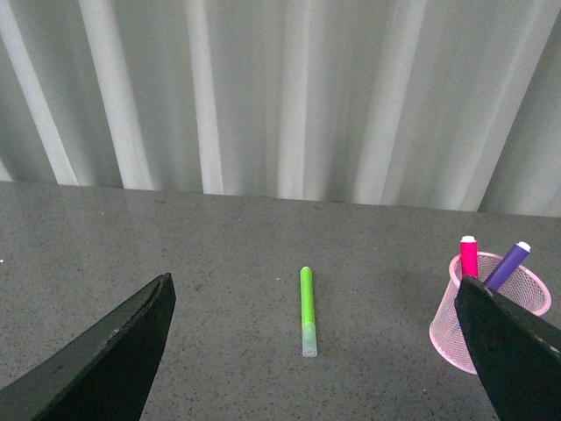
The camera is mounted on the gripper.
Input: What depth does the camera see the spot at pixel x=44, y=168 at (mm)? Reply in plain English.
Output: Along the camera's viewing axis, the spot at pixel x=44, y=168 is 708 mm out.
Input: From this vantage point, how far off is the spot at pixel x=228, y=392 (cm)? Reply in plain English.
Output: The distance from the camera to the spot at pixel x=228, y=392 is 33.8 cm.
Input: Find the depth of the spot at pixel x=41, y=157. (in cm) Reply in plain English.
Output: Relative to the camera, the spot at pixel x=41, y=157 sits at a depth of 69.0 cm.
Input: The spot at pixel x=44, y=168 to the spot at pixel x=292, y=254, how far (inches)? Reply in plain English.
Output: The distance of the spot at pixel x=44, y=168 from the spot at pixel x=292, y=254 is about 21.8 in.
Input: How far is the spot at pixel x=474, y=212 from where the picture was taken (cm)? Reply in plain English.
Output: The estimated depth of the spot at pixel x=474, y=212 from the camera is 65.9 cm.
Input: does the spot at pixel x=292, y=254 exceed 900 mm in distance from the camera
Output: No.
